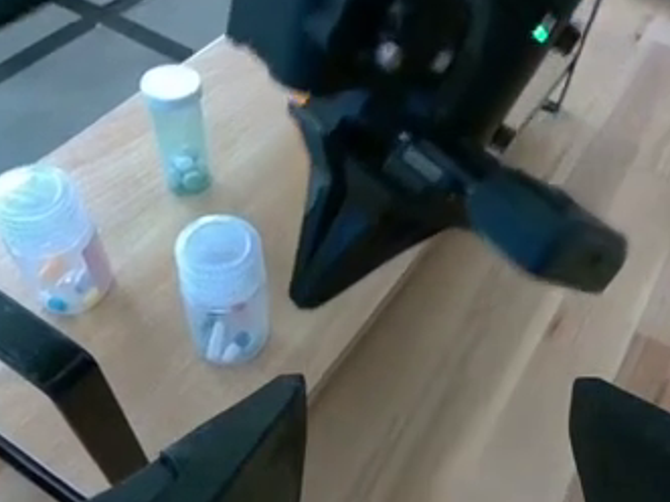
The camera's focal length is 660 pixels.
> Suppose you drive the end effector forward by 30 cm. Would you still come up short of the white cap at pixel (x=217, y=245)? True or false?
False
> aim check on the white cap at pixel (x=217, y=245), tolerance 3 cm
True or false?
False
